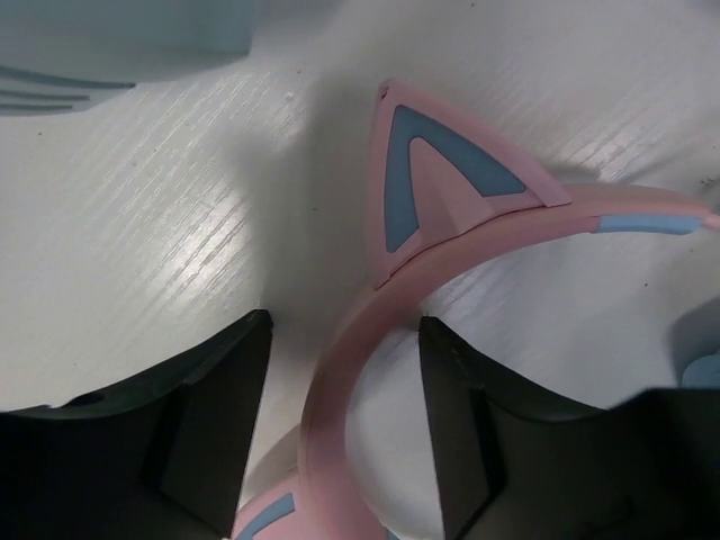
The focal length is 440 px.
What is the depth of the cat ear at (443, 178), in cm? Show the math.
Real span ≈ 3.8 cm
Opposite edges: (402, 83), (467, 231)
Apparent span = √((467 − 402)² + (231 − 83)²) = 162 px
Distance from the camera = focal length × real span ÷ apparent span = 440 × 3.8 ÷ 162 = 10.3 cm
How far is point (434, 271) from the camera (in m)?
0.114
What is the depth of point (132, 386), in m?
0.086
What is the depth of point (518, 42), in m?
0.122
